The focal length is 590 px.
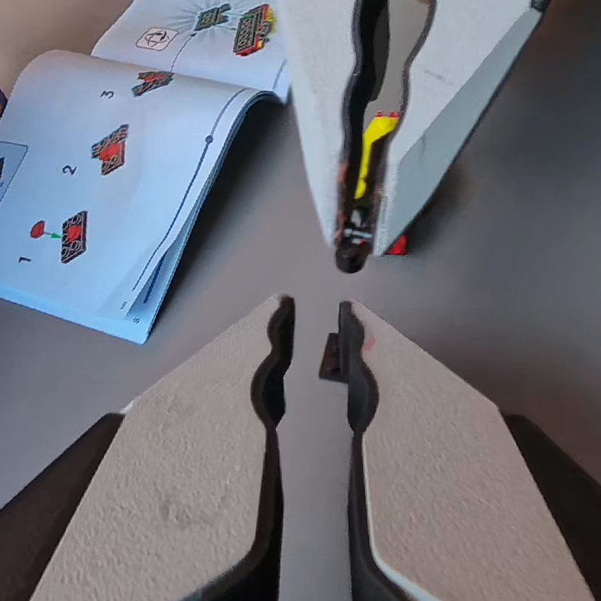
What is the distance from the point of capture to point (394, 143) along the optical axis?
14.4cm

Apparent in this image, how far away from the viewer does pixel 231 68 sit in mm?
273

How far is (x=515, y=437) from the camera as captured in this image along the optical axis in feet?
0.287

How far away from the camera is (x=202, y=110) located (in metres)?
0.234

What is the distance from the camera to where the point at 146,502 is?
0.078 meters

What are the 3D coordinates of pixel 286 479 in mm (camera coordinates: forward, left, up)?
(172, 4, -55)

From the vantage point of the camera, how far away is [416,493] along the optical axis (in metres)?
0.078

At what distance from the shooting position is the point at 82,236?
0.223m

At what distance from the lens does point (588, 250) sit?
0.206 meters

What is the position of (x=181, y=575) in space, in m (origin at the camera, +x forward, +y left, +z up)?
(0.067, 0.014, -0.033)

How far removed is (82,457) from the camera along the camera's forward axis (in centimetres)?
8.6
